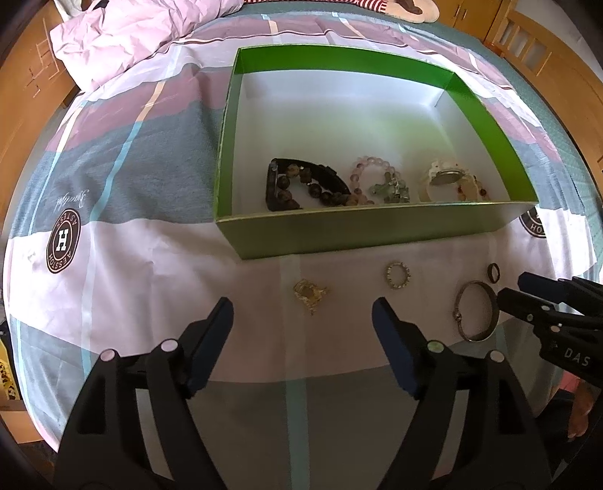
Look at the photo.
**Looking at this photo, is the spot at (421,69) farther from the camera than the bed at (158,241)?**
yes

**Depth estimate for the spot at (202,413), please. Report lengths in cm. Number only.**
12.8

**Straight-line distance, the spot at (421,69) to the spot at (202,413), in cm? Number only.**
42.0

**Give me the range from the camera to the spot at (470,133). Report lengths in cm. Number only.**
20.9

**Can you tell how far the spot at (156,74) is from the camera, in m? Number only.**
0.275

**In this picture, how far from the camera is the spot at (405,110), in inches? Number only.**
9.8

